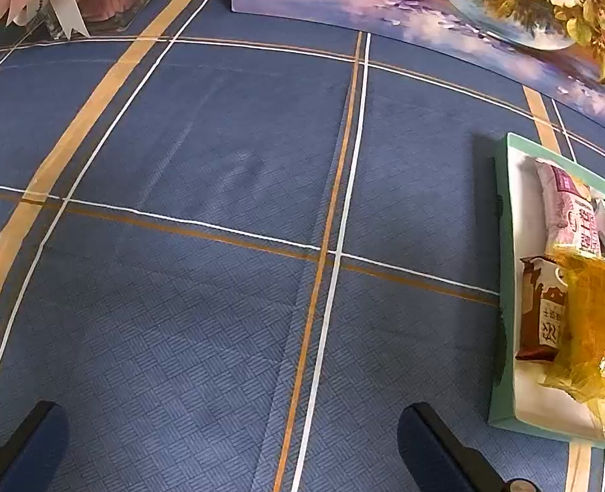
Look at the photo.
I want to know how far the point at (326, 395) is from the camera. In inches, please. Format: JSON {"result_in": 8.3}
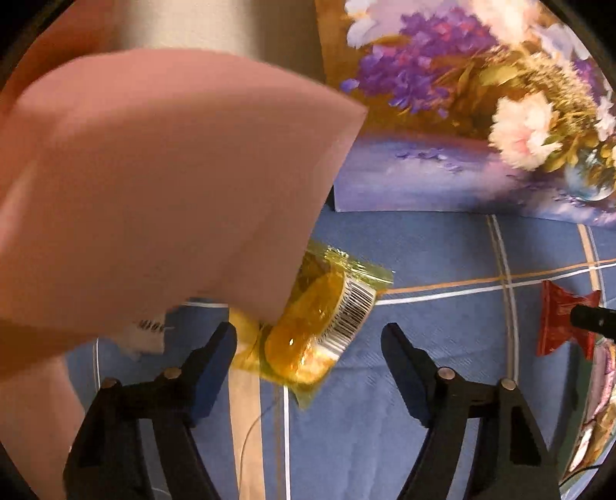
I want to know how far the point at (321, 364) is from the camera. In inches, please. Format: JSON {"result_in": 5.0}
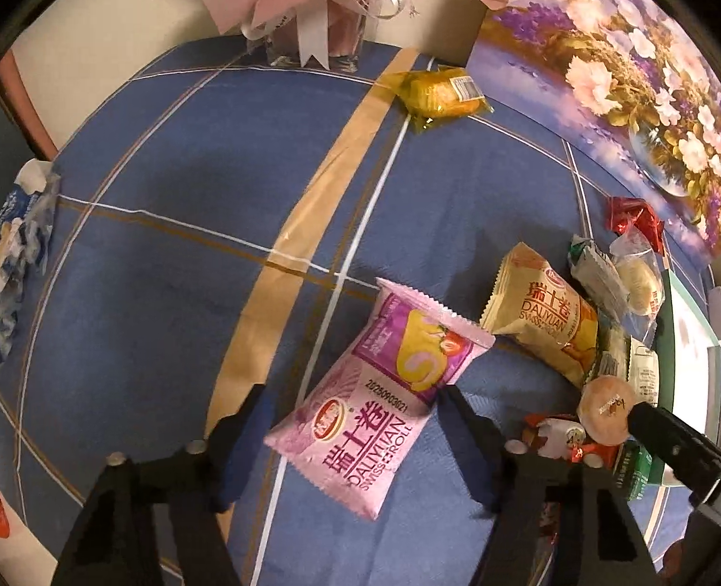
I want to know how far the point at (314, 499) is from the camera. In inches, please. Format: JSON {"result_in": 4.6}
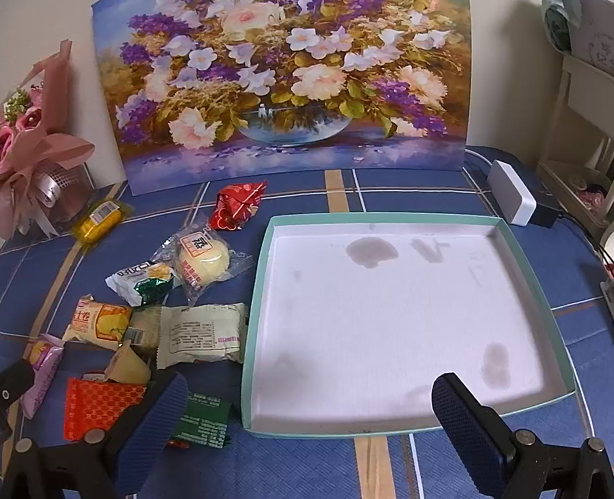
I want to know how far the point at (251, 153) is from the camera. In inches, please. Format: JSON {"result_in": 17.5}
